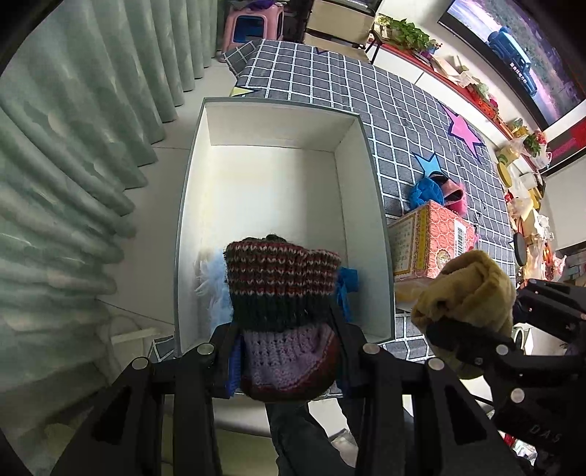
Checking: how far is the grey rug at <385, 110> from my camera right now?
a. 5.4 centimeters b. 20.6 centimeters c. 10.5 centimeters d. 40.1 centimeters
d
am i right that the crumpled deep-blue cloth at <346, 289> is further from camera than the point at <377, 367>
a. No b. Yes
b
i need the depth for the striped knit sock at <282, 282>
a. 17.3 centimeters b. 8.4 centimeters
b
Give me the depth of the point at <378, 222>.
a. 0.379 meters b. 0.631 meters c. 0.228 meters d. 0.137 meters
c
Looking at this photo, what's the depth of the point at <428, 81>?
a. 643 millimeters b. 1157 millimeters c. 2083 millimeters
b
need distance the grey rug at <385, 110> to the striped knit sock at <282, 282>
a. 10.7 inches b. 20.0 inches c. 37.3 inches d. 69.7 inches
b
